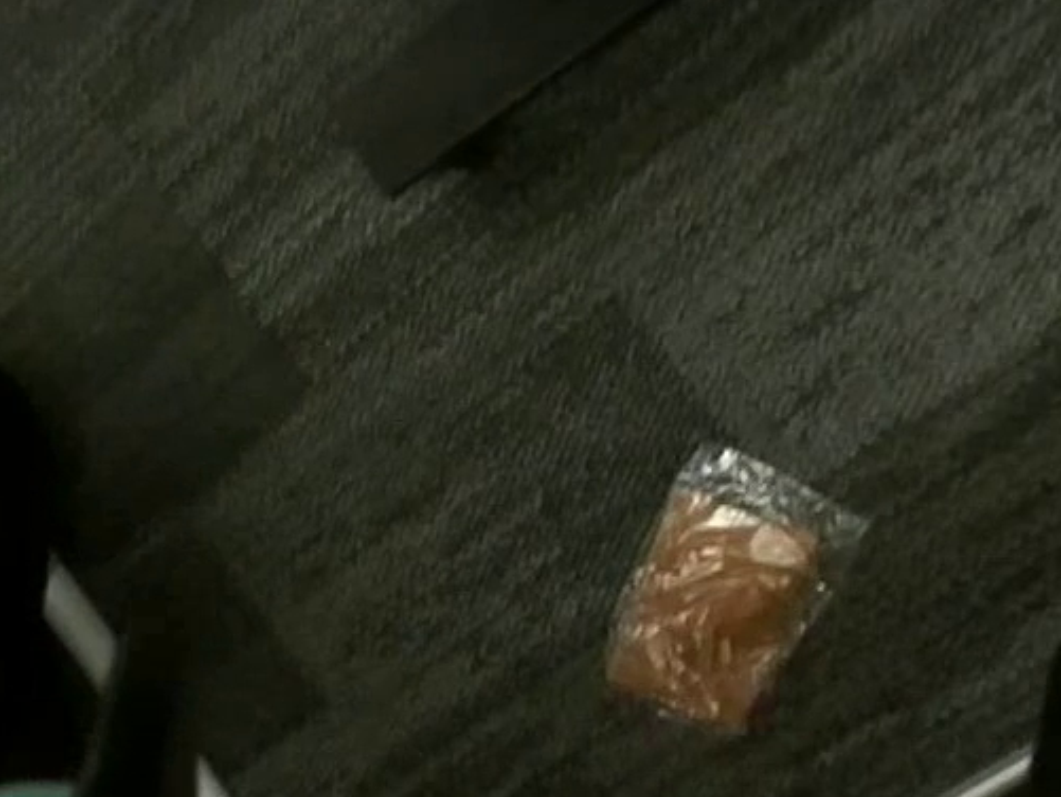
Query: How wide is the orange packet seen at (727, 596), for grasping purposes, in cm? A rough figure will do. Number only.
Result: 12
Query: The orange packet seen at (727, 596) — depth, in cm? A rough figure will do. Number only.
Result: 108
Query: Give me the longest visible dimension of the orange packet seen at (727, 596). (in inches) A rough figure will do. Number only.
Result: 7
